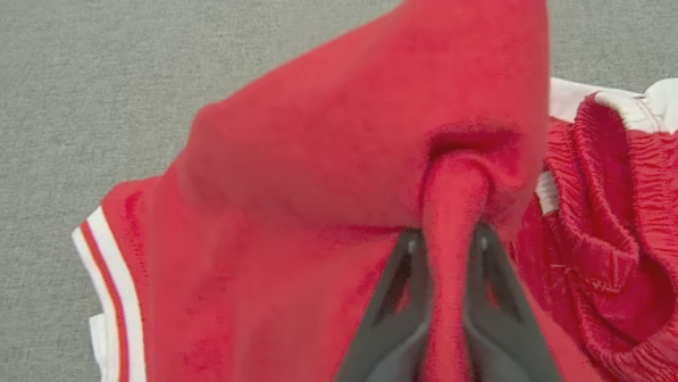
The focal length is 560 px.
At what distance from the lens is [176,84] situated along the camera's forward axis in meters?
0.312

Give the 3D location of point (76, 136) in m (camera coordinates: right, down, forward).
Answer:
(-0.130, -0.027, 0.301)

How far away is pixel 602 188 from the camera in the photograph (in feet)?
0.679

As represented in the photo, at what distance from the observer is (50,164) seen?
29.4 centimetres

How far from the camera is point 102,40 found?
0.343 m

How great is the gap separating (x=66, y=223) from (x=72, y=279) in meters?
0.029

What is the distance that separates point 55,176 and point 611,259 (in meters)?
0.254

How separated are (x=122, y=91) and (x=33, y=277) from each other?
10.6 cm

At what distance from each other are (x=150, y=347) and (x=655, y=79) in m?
0.268

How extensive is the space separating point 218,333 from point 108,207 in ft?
0.312

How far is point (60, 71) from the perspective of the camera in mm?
331

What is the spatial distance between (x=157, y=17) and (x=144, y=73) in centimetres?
4.9

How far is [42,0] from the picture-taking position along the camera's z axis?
38.0 centimetres

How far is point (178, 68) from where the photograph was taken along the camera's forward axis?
31.9 centimetres

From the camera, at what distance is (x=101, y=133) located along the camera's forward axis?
30.0 centimetres

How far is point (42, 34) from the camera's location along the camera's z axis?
0.355m

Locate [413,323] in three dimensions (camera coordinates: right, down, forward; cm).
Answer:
(1.1, 1.9, 8.0)

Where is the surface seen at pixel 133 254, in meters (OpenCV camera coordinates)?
(-0.078, 0.024, 0.229)
